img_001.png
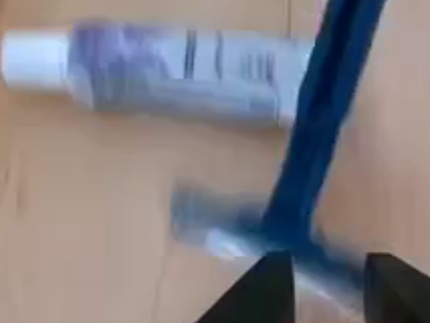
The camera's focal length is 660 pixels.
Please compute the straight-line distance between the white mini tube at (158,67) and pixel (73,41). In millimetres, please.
25
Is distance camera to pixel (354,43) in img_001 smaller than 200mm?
yes
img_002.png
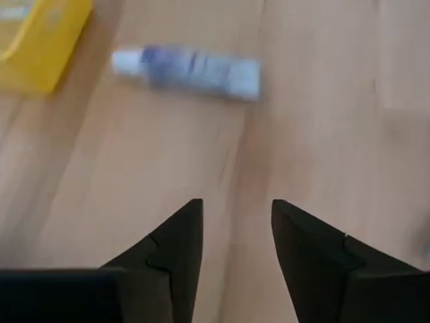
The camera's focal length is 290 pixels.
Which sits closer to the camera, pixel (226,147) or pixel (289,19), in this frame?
pixel (226,147)
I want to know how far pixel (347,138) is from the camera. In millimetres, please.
195
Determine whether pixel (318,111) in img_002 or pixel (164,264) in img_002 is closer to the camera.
pixel (164,264) in img_002
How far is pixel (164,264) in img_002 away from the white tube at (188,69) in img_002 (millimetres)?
155
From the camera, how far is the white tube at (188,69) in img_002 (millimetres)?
192
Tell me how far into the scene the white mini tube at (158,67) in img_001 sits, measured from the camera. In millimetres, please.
190
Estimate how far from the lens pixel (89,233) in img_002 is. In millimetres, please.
173
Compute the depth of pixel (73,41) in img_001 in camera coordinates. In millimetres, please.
191
